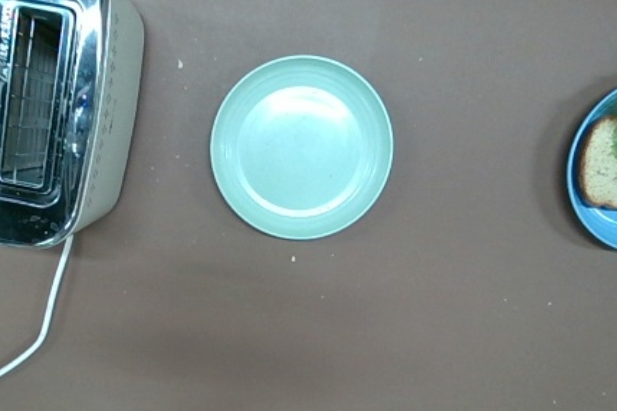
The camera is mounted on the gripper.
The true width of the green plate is 20 centimeters.
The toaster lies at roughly 48 centimeters from the camera.
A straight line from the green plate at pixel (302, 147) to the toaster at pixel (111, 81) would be 23 centimeters long.
